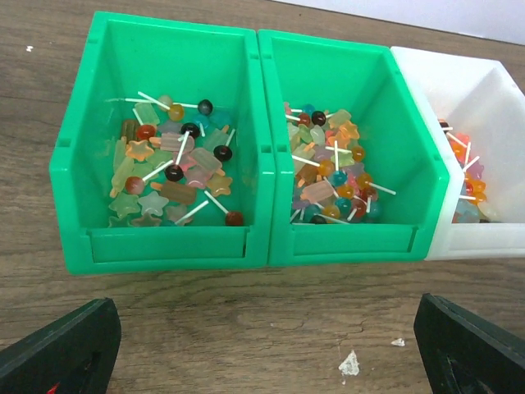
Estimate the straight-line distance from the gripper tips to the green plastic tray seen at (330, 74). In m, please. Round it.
Approximately 0.25m
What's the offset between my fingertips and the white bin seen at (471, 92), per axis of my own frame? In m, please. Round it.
Right 0.21m, then up 0.03m, then forward 0.27m
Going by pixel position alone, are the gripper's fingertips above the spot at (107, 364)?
Yes
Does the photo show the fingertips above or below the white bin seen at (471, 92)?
Below
